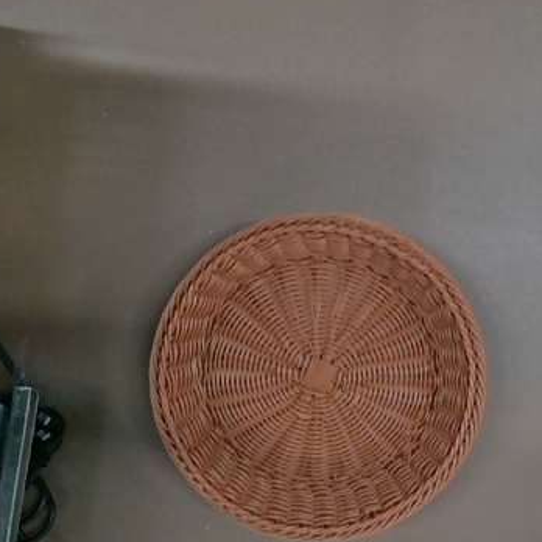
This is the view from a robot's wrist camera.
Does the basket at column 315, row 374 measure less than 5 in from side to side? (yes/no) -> No
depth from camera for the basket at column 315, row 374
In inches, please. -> The basket at column 315, row 374 sits about 22.1 in away.
